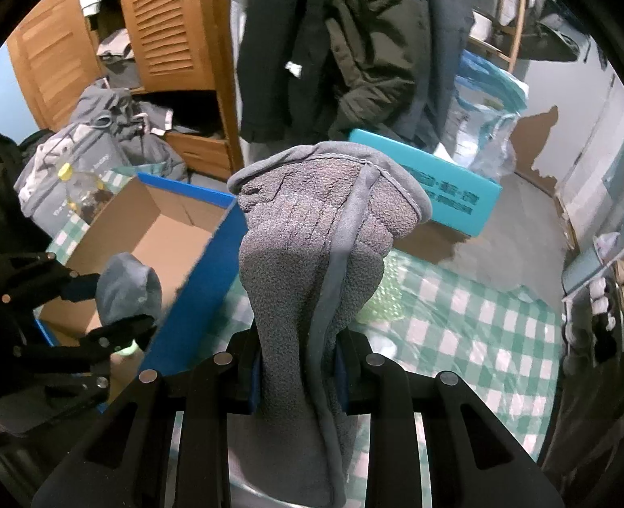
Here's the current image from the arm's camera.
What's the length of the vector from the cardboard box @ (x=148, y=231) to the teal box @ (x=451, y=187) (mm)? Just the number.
602
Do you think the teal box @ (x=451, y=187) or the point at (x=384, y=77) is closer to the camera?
point at (x=384, y=77)
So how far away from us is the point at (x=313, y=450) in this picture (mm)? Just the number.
86
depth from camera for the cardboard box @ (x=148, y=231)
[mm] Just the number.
399
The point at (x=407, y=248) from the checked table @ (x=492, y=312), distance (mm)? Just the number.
329
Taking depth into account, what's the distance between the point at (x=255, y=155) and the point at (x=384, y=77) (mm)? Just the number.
495
